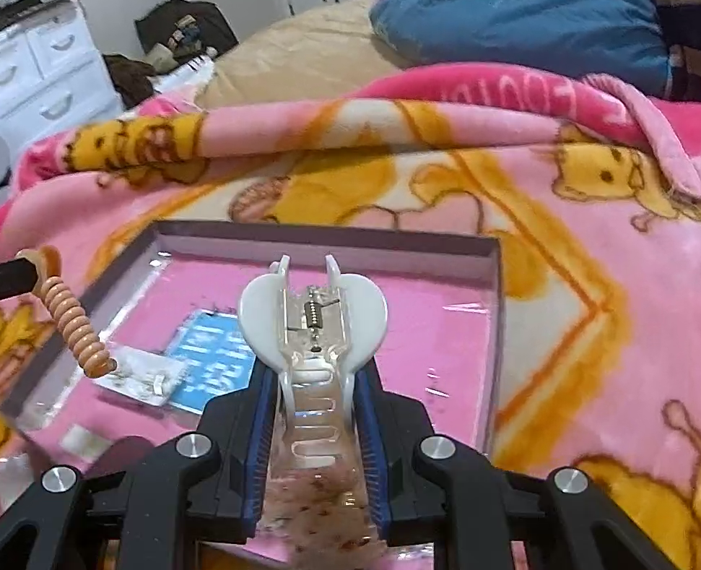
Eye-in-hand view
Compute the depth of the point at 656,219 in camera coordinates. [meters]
0.313 meters.

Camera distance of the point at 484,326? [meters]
0.287 meters.

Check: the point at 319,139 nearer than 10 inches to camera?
No.

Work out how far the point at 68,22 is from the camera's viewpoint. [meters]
1.116 meters.

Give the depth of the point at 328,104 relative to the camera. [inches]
17.5 inches.

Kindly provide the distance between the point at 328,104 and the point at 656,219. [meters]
0.346 meters.

